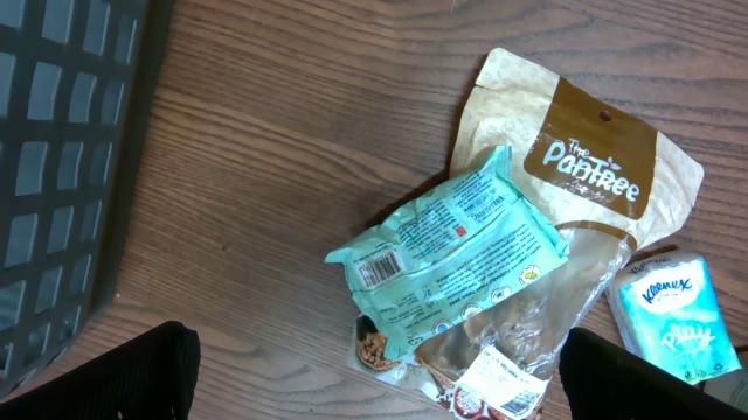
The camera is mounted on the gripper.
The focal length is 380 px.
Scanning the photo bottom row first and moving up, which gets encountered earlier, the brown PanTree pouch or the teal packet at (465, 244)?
The teal packet
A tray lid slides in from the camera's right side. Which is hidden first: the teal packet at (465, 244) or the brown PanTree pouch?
The brown PanTree pouch
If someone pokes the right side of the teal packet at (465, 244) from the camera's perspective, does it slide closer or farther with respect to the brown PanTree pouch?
Farther
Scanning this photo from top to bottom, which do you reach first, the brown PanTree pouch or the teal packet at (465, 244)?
The brown PanTree pouch
